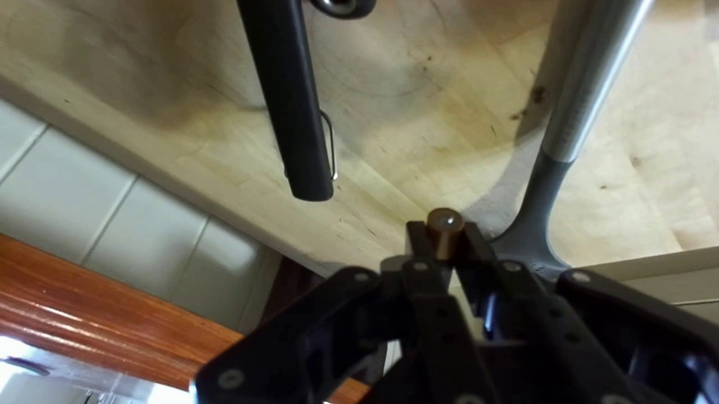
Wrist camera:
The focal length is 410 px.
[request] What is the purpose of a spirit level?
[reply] A spirit level is used to check whether a surface is horizontal or vertical.
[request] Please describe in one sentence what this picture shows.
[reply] A black robotic gripper is positioned above a pale wooden surface on which utensils with black and grey handles are lying, with white tiles and reddish-brown wood trim to the lower left.
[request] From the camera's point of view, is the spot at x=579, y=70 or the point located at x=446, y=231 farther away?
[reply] the spot at x=579, y=70
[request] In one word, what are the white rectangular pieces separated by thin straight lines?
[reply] Tiles
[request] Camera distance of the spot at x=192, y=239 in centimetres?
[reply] roughly 42.7 cm
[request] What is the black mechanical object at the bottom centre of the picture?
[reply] A robotic gripper
